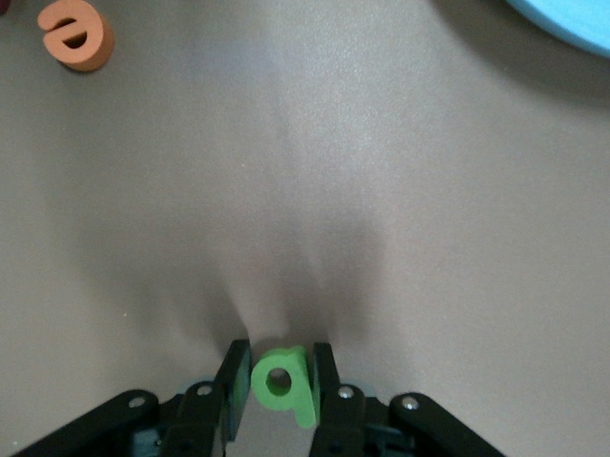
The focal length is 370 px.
sensor-to-pixel [48, 81] distance: 15 cm
pixel [550, 51] depth value: 15 cm
estimated depth of pixel [159, 47]: 15 cm
pixel [155, 272] depth (from camera): 16 cm
pixel [500, 245] camera range: 15 cm
